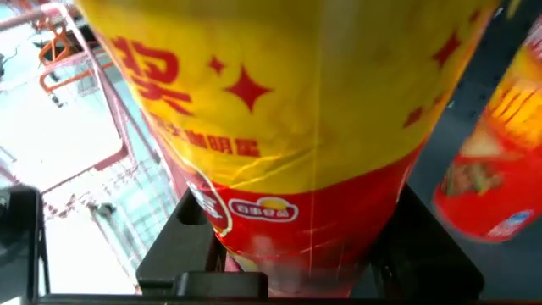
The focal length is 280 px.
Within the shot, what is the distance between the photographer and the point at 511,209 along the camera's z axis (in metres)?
0.20

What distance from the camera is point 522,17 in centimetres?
25.3

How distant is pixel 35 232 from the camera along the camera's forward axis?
0.45 m

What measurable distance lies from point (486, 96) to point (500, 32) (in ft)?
0.21

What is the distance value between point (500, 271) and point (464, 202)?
57 millimetres

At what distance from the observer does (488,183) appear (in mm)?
194

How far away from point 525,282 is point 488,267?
22 mm

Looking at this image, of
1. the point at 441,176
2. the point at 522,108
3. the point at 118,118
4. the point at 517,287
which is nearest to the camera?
the point at 522,108

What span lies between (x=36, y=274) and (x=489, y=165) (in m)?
0.56

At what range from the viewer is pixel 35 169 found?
93.9 centimetres

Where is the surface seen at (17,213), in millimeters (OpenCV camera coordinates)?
(-412, 97, 453)

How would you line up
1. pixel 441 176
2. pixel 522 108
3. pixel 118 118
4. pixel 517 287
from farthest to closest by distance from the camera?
pixel 118 118 > pixel 441 176 > pixel 517 287 > pixel 522 108

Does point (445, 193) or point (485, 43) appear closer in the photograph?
point (445, 193)

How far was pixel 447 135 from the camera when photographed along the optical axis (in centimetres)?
31.1

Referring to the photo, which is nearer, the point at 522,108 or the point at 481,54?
the point at 522,108

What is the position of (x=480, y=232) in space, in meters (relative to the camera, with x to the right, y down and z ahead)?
(0.166, 0.063, 0.222)

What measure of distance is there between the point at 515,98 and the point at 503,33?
154mm

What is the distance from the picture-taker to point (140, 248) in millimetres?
1181

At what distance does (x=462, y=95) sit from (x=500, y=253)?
0.18m

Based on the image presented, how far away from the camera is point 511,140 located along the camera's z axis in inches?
6.74

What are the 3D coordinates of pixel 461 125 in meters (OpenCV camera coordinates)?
(0.218, -0.031, 0.320)

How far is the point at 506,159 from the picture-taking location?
17.7 centimetres
